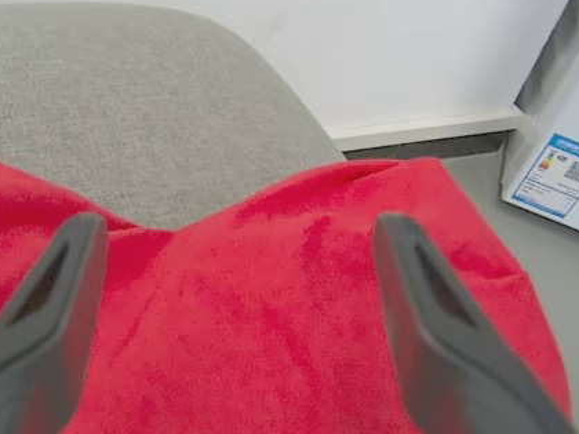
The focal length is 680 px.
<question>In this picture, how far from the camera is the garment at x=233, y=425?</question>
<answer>approximately 170 millimeters</answer>
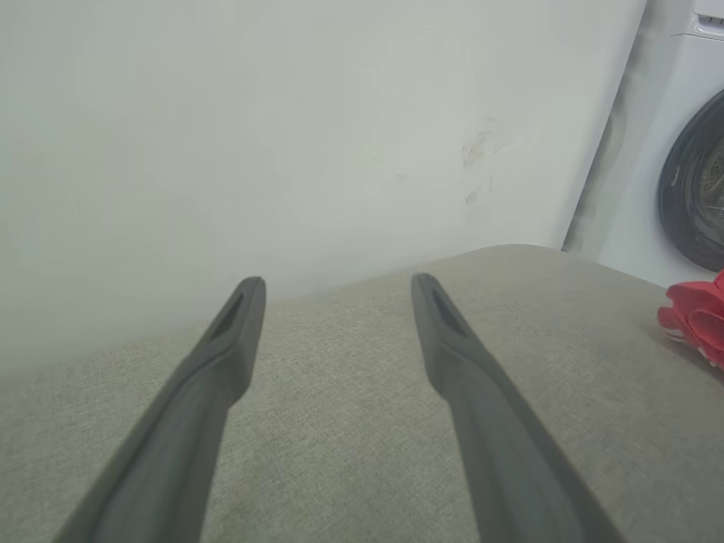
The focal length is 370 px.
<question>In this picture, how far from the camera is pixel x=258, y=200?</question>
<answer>approximately 455 millimeters</answer>
